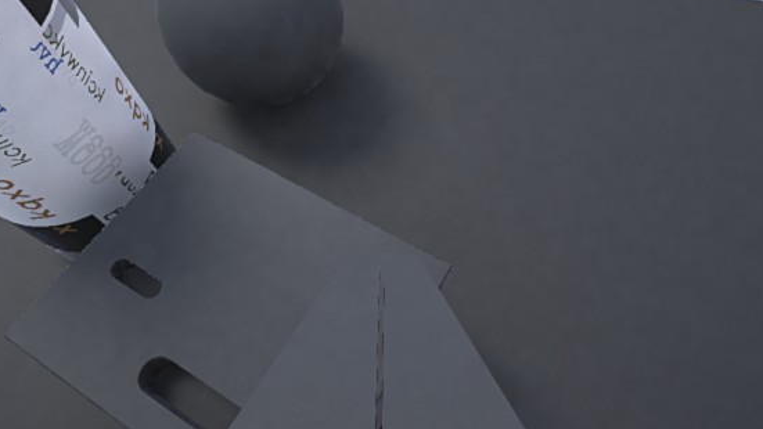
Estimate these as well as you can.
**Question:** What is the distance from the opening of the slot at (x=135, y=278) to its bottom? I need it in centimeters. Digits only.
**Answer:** 0.6

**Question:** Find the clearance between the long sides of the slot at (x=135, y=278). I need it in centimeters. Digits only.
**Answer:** 0.5

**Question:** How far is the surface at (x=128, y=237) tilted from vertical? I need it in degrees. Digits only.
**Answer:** 90

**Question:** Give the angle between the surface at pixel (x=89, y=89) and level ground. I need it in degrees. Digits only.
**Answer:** 90

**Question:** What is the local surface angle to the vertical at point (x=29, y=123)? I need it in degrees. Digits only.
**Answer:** 0

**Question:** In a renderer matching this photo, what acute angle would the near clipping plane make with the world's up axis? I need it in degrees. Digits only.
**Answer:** 64

